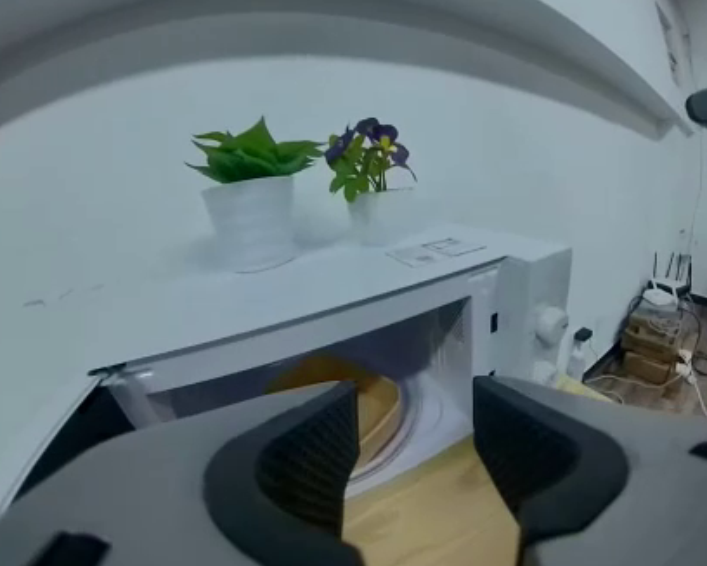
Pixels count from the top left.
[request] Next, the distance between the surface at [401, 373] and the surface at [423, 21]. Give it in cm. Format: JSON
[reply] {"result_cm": 71.7}
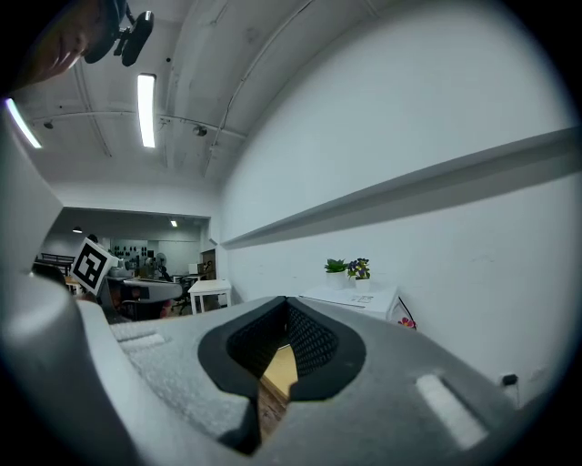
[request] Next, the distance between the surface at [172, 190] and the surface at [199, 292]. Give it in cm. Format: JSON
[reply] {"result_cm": 239.9}
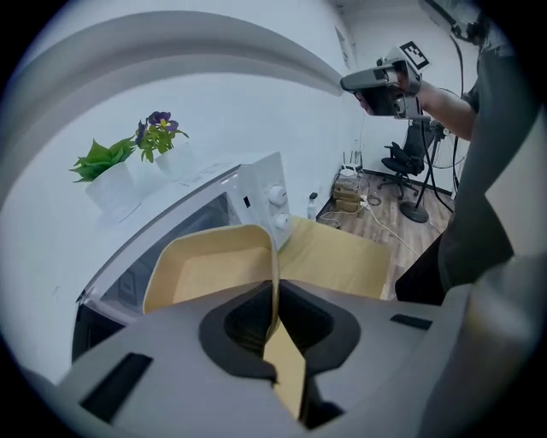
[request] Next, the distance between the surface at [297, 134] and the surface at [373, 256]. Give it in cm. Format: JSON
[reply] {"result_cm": 82.7}
